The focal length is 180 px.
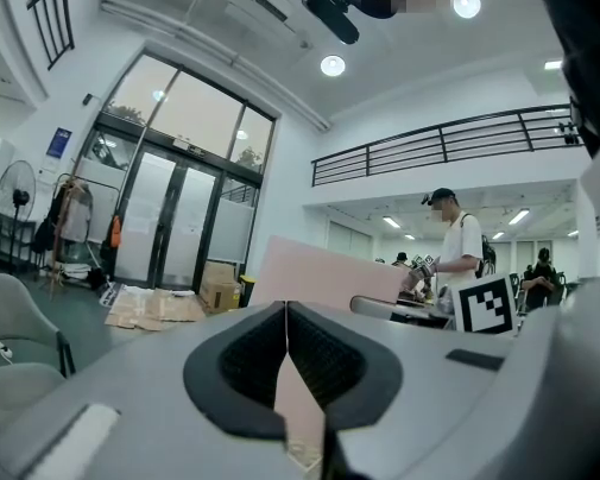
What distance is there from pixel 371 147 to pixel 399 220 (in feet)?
6.975

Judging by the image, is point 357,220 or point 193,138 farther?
point 357,220

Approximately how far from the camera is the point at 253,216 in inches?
144.10

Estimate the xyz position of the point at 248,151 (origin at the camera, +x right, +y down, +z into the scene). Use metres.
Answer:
(-1.089, -1.908, 3.466)

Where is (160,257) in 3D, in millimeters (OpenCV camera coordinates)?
(-2252, 348, 2459)

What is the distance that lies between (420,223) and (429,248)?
6.263 feet

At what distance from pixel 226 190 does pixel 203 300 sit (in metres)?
2.035

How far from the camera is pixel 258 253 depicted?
352.0 cm

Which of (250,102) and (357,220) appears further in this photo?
(357,220)

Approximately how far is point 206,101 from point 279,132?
5.753 feet

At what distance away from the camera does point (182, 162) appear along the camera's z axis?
8.278ft

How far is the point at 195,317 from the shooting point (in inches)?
81.39

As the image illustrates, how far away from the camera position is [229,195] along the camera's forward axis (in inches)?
128.73

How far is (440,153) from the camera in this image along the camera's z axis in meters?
2.391

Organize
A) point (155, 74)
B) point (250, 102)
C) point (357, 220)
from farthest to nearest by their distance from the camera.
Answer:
point (357, 220), point (250, 102), point (155, 74)

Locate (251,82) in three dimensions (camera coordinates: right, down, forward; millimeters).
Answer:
(-986, -3371, 2884)

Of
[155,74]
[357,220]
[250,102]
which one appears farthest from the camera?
[357,220]

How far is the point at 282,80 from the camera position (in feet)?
10.784

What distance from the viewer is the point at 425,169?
2.494m

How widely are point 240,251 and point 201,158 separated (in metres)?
1.953

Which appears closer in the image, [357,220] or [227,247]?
[227,247]

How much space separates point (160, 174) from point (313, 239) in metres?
3.648

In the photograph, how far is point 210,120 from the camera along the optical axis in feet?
9.163
